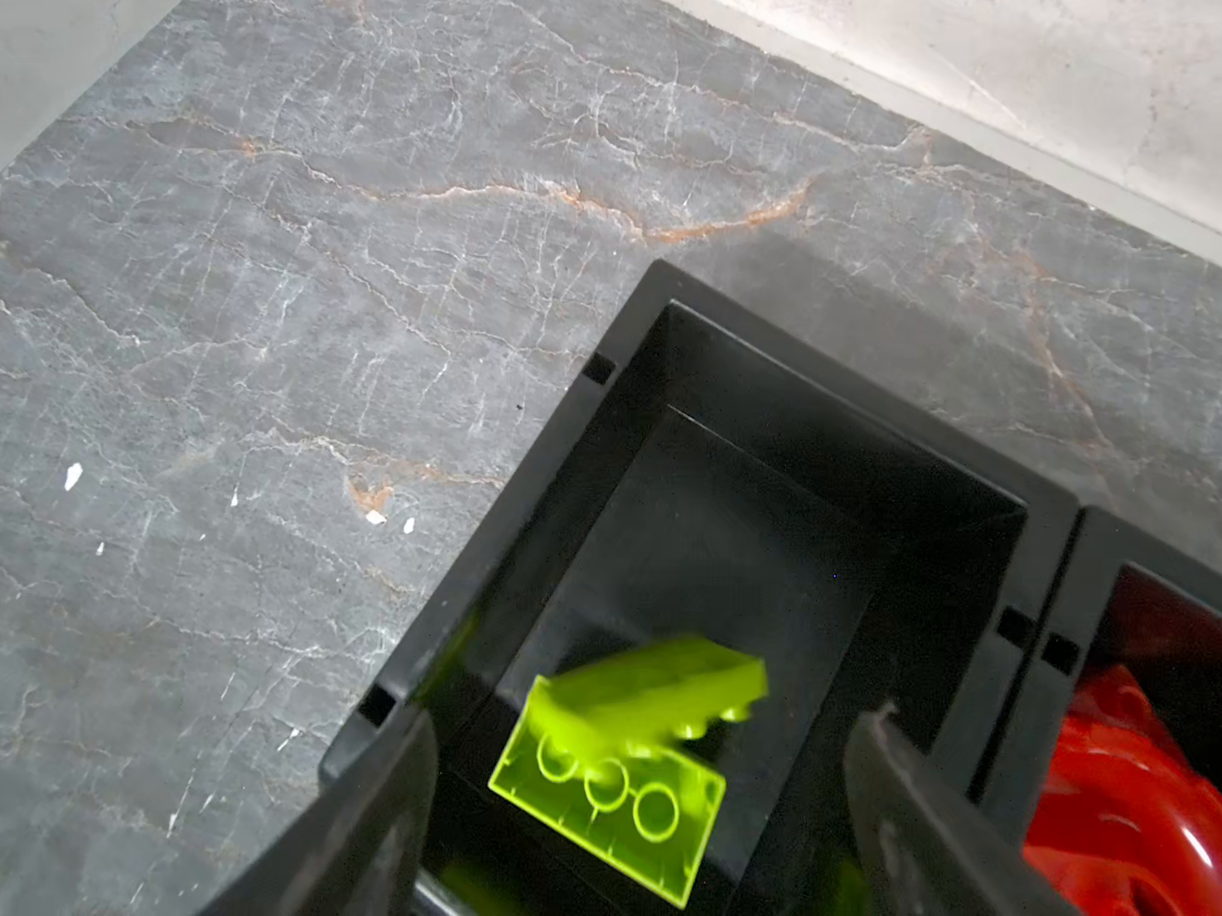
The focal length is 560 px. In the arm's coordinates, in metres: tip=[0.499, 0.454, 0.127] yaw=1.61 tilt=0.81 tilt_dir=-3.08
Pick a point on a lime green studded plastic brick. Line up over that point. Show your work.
Lime green studded plastic brick: at (650, 685)
Spot straight below the gripper: (645, 691)
Offset right in the picture: about 0.002 m
Offset up in the picture: about 0.001 m
Picture right, in the arm's axes = (cos(yaw), sin(yaw)) = (cos(1.61), sin(1.61)) = (-0.039, 0.999)
Picture up, in the arm's axes = (-sin(yaw), cos(yaw)) = (-0.999, -0.039)
Move = offset right * picture right + offset up * picture up = 0.002 * (-0.039, 0.999) + 0.001 * (-0.999, -0.039) = (-0.001, 0.002) m
Goal = tip + move = (0.499, 0.454) + (-0.001, 0.002) = (0.498, 0.456) m
Length of the move = sqrt((-0.001)^2 + 0.002^2) = 0.002 m
Lined up before moving (within 0.02 m)? 0.002 < 0.02, so yes
